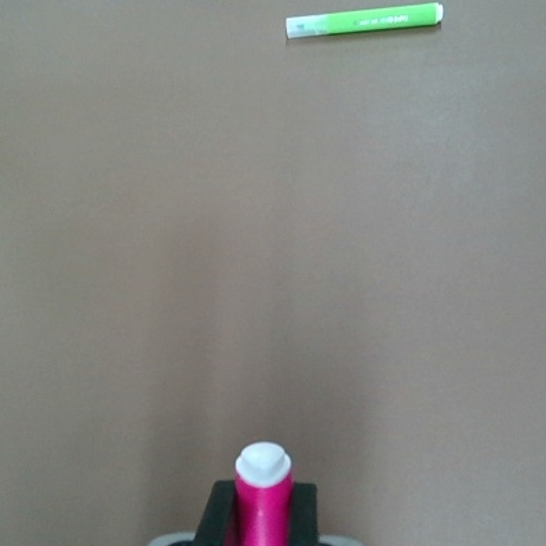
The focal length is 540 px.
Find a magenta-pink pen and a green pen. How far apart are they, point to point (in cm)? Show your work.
Magenta-pink pen: at (264, 479), depth ≈ 13.9 cm
Green pen: at (407, 15), depth ≈ 44.5 cm
Gap across the image ≈ 31.4 cm
Depth gap = 44.5 − 13.9 = 30.6 cm
Straight-line distance = √(gap across the image² + depth gap²) = √(31.4² + 30.6²) = 43.8 cm
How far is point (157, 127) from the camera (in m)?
0.443
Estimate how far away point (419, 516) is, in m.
0.309
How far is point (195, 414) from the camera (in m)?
0.348
